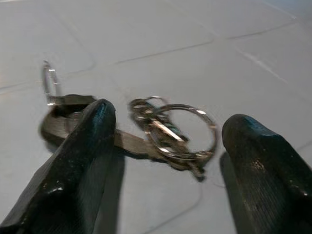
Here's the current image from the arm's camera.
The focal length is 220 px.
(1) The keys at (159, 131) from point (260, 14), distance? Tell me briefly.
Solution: The distance of the keys at (159, 131) from point (260, 14) is about 0.203 m.
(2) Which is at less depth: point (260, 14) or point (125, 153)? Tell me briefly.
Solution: Checking point (260, 14) against point (125, 153), the one with less depth is point (125, 153).
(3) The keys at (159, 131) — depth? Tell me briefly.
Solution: Relative to the camera, the keys at (159, 131) sits at a depth of 0.119 m.
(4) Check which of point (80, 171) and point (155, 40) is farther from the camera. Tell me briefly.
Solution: Measured from the camera, the farther of point (80, 171) and point (155, 40) is point (155, 40).
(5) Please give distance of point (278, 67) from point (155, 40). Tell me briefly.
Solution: Point (278, 67) and point (155, 40) are 0.102 m apart.
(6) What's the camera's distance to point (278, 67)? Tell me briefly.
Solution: Point (278, 67) sits 0.179 m from the camera.
